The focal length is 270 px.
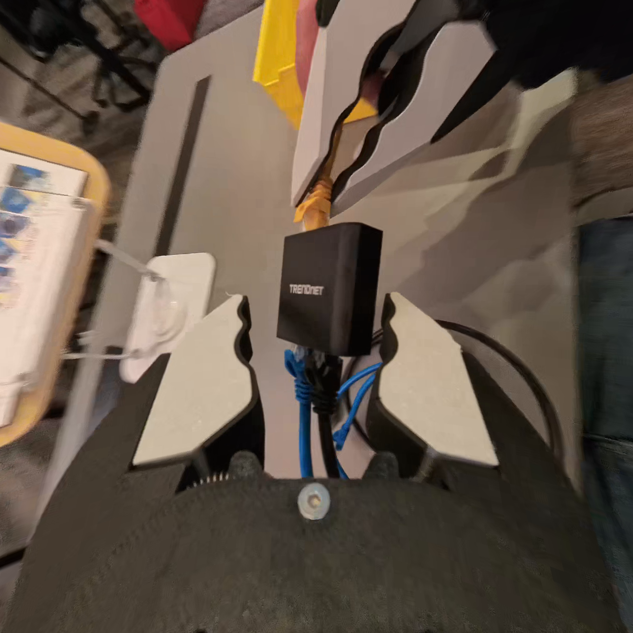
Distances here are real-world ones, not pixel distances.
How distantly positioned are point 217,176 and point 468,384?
537 mm

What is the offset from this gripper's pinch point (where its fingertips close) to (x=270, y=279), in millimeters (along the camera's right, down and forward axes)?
(-68, -44, 245)

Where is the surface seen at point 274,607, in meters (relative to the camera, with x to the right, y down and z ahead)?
(-0.006, 0.042, 0.038)

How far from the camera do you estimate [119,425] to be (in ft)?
0.22

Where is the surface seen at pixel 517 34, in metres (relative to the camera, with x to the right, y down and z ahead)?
(0.086, -0.120, 0.113)

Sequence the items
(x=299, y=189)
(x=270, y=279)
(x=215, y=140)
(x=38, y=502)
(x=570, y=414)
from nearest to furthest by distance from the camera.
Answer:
(x=299, y=189)
(x=570, y=414)
(x=270, y=279)
(x=215, y=140)
(x=38, y=502)

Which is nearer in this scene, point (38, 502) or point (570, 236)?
point (570, 236)

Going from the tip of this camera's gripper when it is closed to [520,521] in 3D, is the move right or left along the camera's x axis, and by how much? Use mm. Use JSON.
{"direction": "right", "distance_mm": 38}

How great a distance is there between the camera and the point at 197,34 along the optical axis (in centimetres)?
195.5

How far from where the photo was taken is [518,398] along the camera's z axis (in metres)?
0.25

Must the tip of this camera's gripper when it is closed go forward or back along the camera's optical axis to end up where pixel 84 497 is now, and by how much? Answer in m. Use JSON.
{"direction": "back", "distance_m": 0.090}

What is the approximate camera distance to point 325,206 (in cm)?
12.6

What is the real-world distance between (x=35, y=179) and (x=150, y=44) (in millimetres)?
3084

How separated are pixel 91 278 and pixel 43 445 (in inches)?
43.77

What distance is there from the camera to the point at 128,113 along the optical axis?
216.8 centimetres

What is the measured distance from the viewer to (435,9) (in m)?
0.12

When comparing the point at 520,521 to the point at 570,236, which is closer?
the point at 520,521

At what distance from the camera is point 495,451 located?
6.0 centimetres

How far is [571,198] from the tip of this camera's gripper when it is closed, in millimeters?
293

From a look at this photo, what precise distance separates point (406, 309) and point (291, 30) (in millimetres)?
500

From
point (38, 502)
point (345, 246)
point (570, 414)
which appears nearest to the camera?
point (345, 246)

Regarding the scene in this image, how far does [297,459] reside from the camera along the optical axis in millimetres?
318

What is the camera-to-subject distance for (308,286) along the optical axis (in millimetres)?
114

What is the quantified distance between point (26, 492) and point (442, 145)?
8.865ft

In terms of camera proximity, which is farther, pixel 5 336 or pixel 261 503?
pixel 5 336

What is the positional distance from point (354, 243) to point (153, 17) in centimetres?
295.1

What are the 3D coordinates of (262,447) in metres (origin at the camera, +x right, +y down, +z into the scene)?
(-0.068, 0.166, 0.335)
